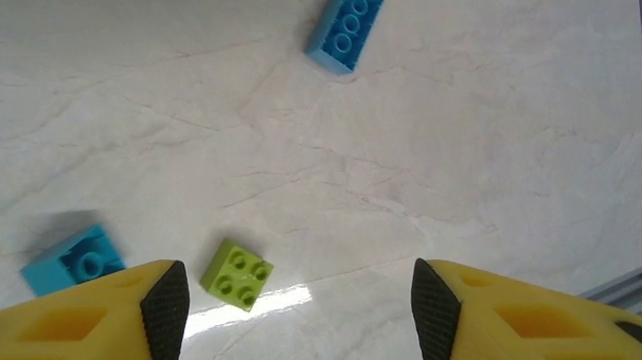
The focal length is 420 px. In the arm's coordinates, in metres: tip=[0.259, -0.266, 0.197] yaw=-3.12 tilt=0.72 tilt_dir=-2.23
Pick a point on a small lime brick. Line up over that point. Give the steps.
Small lime brick: at (235, 276)
Spot straight below the gripper: (153, 207)
Gap right in the image: about 0.045 m
Gap up in the image: about -0.042 m
Image right, in the arm's axes = (cos(yaw), sin(yaw)) = (cos(-3.12), sin(-3.12)) = (-1.000, -0.022)
Image up, in the arm's axes = (-sin(yaw), cos(yaw)) = (0.022, -1.000)
Move = gap right * image right + gap up * image up = 0.045 * (-1.000, -0.022) + (-0.042) * (0.022, -1.000) = (-0.046, 0.041) m
Target = tip + move = (0.259, -0.266) + (-0.046, 0.041) = (0.213, -0.225) m
Length of the move = sqrt((-0.046)^2 + 0.041^2) = 0.062 m
Lined up before moving (within 0.02 m)? 0.062 >= 0.02, so no
